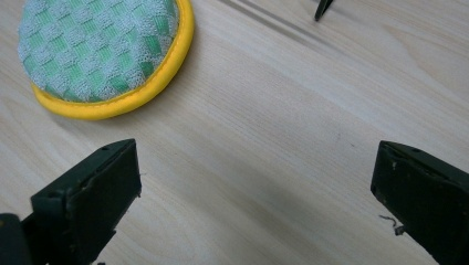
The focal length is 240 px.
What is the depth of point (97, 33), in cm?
14.7
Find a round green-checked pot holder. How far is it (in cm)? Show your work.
Pixel: (103, 48)
Opposite edges: (21, 59), (183, 59)
Span in pixels = 183 − 21 = 162 px
Physical span ≈ 9.8 cm
Depth = focal length × physical span / span in pixels = 240 × 9.8 / 162 = 14.5 cm
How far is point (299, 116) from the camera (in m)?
0.156
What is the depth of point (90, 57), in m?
0.143
